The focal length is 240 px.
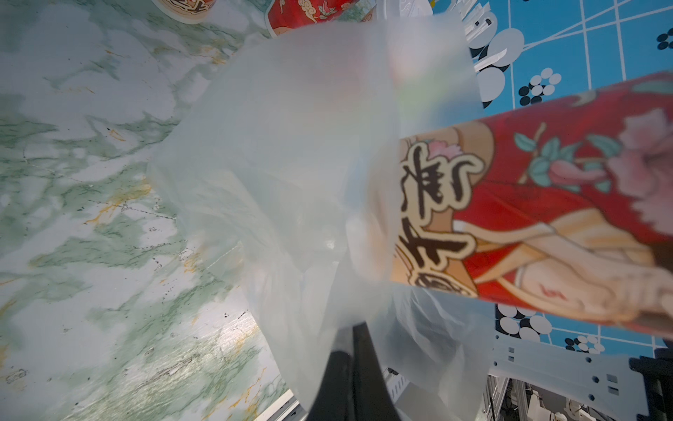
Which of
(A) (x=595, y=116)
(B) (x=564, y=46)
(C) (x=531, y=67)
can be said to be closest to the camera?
(A) (x=595, y=116)

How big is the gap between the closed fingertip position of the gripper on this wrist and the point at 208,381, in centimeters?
25.3

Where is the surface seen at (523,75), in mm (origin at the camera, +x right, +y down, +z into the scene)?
(419, -272, 560)

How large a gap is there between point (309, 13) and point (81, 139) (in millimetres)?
255

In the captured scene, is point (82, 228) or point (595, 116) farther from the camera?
point (82, 228)

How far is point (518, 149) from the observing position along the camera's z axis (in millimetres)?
67

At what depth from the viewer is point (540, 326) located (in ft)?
2.105

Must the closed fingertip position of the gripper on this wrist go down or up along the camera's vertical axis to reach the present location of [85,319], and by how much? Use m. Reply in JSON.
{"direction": "down", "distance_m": 0.043}

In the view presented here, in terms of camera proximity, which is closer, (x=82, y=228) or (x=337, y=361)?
(x=337, y=361)

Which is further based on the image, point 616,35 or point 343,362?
point 616,35

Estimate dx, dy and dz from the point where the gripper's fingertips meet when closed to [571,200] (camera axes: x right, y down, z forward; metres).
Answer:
(0.055, -0.050, -0.037)

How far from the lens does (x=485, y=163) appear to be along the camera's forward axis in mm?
72

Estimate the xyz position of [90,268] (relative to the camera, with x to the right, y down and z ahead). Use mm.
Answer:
(-216, 56, 199)

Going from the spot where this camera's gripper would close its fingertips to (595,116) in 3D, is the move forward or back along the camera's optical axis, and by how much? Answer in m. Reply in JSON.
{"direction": "back", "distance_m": 0.037}

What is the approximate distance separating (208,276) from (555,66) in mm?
750

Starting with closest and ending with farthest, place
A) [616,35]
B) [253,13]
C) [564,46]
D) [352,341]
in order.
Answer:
[352,341] → [253,13] → [616,35] → [564,46]

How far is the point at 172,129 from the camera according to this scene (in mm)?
244

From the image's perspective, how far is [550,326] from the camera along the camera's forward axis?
2.056ft

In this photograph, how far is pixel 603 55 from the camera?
0.464 meters

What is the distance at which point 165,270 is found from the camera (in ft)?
0.763

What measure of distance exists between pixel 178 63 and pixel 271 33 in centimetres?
13.5

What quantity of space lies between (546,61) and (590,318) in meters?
0.680

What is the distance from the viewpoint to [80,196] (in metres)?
0.197

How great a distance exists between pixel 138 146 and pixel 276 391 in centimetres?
30.9

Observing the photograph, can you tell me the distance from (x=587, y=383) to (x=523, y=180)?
0.387 metres

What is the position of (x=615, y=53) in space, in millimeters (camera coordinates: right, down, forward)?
(519, -261, 452)

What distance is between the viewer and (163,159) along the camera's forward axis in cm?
23.3
